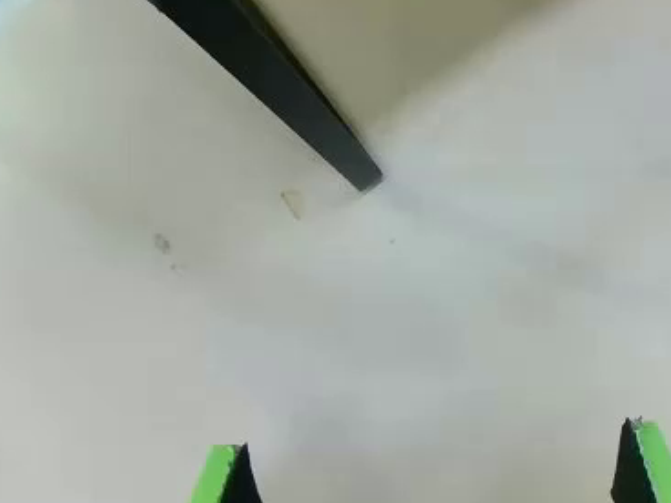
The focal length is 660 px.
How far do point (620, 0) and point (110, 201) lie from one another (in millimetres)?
239

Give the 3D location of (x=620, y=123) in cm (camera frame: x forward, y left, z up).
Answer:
(23.7, -11.0, 5.1)

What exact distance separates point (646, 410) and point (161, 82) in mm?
249

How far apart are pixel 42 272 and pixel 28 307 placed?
0.060ft

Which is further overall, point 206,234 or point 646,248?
point 206,234

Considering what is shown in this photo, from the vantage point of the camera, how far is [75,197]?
0.294 metres

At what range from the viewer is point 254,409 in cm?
25.7

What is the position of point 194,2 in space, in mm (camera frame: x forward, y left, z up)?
(118, 28, 47)

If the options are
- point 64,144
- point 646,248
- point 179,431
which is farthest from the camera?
point 64,144

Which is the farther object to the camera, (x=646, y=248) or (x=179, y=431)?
(x=179, y=431)

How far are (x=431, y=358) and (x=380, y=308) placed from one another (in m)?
0.027

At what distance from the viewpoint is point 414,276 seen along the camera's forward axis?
0.815 feet

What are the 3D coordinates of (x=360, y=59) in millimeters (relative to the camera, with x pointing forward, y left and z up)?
(268, -9, 81)

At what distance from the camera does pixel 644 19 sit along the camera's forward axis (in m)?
0.240

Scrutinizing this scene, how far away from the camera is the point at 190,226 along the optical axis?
27.6 centimetres

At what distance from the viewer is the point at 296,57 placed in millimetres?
276

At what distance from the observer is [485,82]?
0.253 meters

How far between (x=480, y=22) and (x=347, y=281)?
0.120 meters

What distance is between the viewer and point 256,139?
0.274m

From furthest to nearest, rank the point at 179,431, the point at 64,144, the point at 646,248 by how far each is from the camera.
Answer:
the point at 64,144, the point at 179,431, the point at 646,248

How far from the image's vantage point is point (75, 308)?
11.21 inches

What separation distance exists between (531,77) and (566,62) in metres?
0.016

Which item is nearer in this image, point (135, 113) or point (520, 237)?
point (520, 237)
